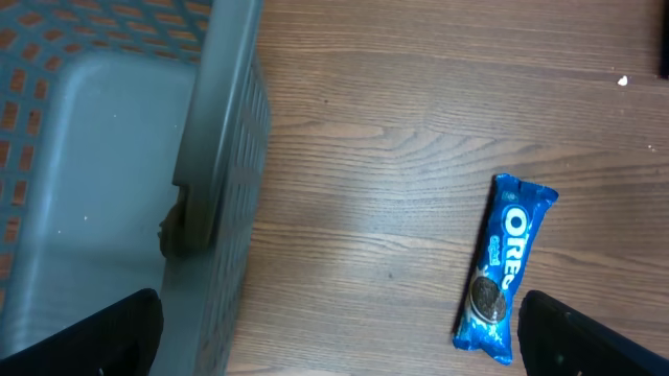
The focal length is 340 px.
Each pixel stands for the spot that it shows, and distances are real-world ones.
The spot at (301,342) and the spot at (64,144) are 35.3 centimetres apart.
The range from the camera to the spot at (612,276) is 39.7 centimetres.
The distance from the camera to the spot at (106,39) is 34.2 centimetres.
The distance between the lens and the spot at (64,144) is 38.2 centimetres.
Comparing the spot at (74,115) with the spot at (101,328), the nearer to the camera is the spot at (101,328).
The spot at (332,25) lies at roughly 40.0 centimetres from the camera.
